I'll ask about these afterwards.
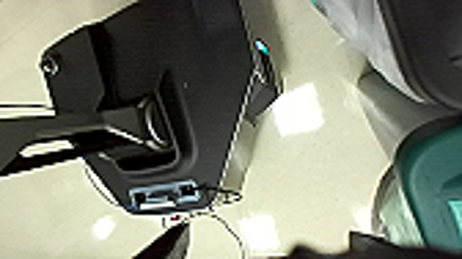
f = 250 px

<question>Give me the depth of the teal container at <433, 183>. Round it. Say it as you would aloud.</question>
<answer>Twenty-two centimetres</answer>
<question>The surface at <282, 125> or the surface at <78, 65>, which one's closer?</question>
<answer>The surface at <78, 65></answer>
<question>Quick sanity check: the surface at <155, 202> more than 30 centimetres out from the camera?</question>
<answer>Yes</answer>
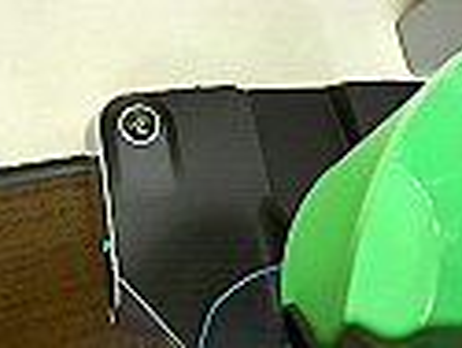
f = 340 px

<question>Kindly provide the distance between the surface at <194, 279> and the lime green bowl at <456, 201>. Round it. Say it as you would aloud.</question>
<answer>Thirty-one centimetres</answer>
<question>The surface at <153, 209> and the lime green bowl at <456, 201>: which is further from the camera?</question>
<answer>The surface at <153, 209></answer>
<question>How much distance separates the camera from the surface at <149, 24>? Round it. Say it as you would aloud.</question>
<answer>Eighty centimetres</answer>
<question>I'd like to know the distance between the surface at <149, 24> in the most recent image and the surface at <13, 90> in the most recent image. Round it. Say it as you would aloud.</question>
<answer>Thirty-three centimetres</answer>
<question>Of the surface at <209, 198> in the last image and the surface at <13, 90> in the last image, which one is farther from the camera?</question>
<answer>The surface at <13, 90> in the last image</answer>
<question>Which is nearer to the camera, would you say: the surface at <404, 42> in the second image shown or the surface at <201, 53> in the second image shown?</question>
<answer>The surface at <201, 53> in the second image shown</answer>
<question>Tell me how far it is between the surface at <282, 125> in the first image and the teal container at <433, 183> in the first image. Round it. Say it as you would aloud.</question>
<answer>Sixty-three centimetres</answer>
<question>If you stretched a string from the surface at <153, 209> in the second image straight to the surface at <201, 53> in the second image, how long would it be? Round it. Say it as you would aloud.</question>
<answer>Fifty-two centimetres</answer>
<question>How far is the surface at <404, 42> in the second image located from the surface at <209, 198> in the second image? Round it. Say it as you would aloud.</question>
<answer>Ninety-one centimetres</answer>
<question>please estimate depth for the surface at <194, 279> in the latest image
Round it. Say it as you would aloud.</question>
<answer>Forty-two centimetres</answer>
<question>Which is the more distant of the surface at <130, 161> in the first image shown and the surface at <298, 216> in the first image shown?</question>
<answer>The surface at <298, 216> in the first image shown</answer>
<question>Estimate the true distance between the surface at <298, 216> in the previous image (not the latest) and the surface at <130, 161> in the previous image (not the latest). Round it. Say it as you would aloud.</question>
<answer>Sixty-one centimetres</answer>
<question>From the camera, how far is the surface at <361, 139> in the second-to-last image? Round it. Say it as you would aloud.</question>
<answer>Seventy-eight centimetres</answer>
